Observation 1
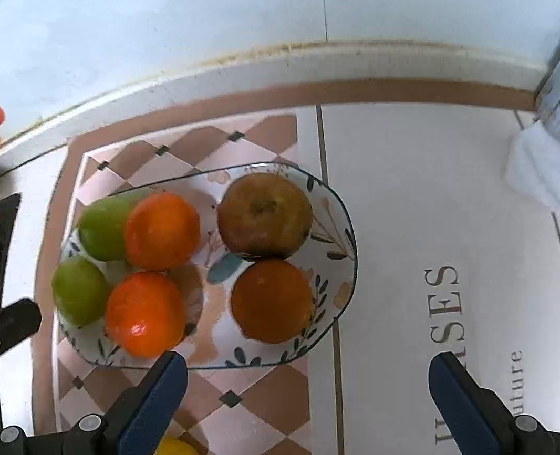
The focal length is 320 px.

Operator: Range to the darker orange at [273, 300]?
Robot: 18.6 cm.
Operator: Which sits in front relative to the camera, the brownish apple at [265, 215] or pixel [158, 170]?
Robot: The brownish apple at [265, 215].
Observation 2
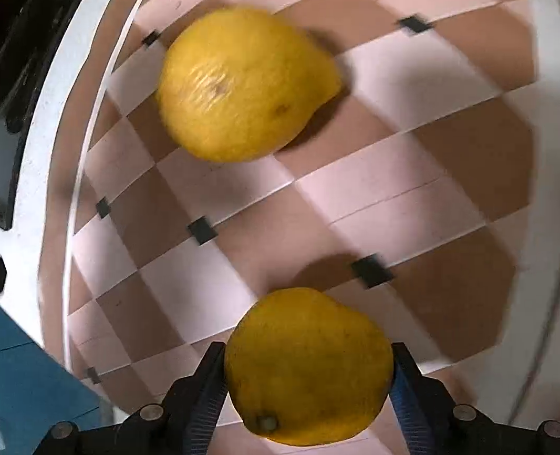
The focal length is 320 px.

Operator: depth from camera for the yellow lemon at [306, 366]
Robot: 8.6 cm.
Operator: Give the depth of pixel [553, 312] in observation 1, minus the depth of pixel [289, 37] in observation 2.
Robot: 9.8 cm.
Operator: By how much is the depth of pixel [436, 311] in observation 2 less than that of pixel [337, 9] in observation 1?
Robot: 12.9 cm.
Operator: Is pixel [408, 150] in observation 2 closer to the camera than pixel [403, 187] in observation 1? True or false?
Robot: True.
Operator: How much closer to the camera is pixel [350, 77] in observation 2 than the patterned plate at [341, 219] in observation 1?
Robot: 9.6 cm.
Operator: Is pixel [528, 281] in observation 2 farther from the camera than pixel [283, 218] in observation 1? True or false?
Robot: False.
